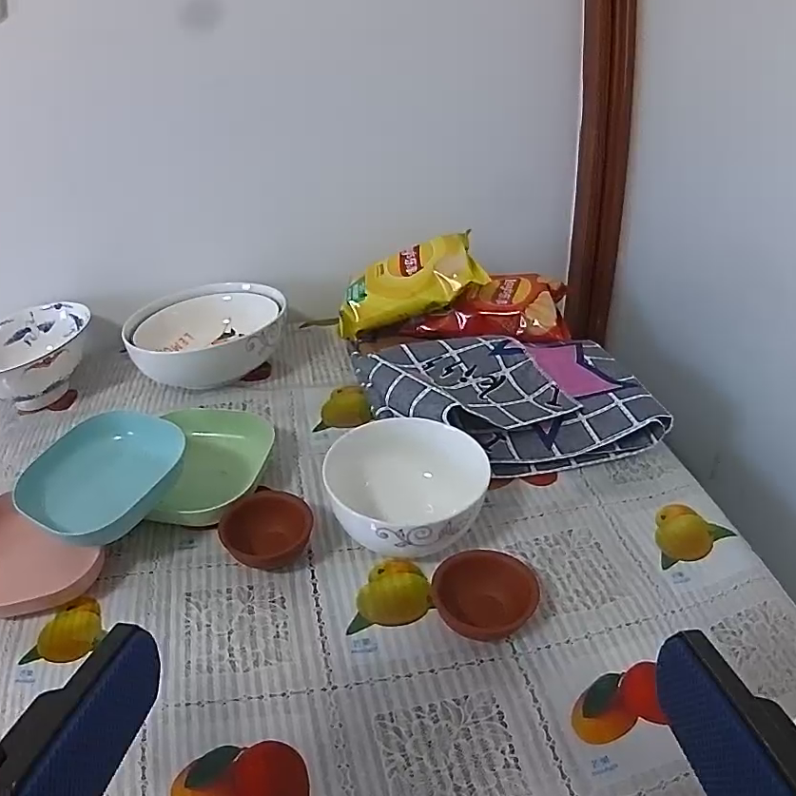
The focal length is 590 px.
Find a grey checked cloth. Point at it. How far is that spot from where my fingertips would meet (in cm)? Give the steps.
Where the fingertips would meet: at (413, 625), depth: about 12.9 cm
Grey checked cloth: at (541, 406), depth: about 54.7 cm
Forward = object depth - fingertip depth = 54.7 - 12.9 = 41.8 cm
Right of the fingertips: about 12.5 cm
Down from the fingertips: about -9.1 cm
Total distance = sqrt(forward^2 + right^2 + down^2) = sqrt(41.8^2 + 12.5^2 + (-9.1)^2) = 44.6 cm
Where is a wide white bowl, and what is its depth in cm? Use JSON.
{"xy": [18, 350], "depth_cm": 63.9}
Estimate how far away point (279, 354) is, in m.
0.69
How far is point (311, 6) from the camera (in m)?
0.54
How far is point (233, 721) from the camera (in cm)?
32.6
